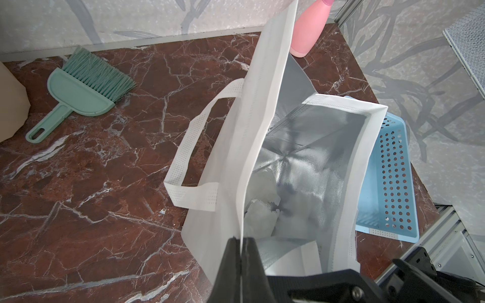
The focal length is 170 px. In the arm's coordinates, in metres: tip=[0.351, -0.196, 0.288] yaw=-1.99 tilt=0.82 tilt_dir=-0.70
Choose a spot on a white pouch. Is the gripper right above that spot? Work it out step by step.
White pouch: pixel (261, 124)
Going straight down, the gripper lands at: (204, 219)
Gap right in the image ≈ 0.010 m
Gap up in the image ≈ 0.066 m
Image right, in the arm's axes = (cos(yaw), sin(yaw)) = (cos(-1.99), sin(-1.99)) = (-0.407, -0.913)
Image up, in the arm's axes = (-sin(yaw), cos(yaw)) = (0.913, -0.407)
Move = gap right × image right + gap up × image up = 0.010 × (-0.407, -0.913) + 0.066 × (0.913, -0.407) = (0.056, -0.036) m
New position = tip + move = (0.351, -0.196) + (0.056, -0.036) = (0.407, -0.232) m
Length of the move = √(0.056² + (-0.036)²) = 0.067 m
Lined up (within 0.02 m)? 0.067 ≥ 0.02, so no
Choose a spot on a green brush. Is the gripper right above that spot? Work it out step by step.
Green brush: pixel (86, 86)
Going straight down, the gripper lands at: (204, 219)
Gap right in the image ≈ -0.248 m
Gap up in the image ≈ 0.241 m
Image right, in the arm's axes = (cos(yaw), sin(yaw)) = (cos(-1.99), sin(-1.99)) = (-0.407, -0.913)
Image up, in the arm's axes = (-sin(yaw), cos(yaw)) = (0.913, -0.407)
Move = gap right × image right + gap up × image up = -0.248 × (-0.407, -0.913) + 0.241 × (0.913, -0.407) = (0.321, 0.128) m
New position = tip + move = (0.351, -0.196) + (0.321, 0.128) = (0.672, -0.068) m
Length of the move = √(0.321² + 0.128²) = 0.346 m
Lined up (within 0.02 m)? 0.346 ≥ 0.02, so no
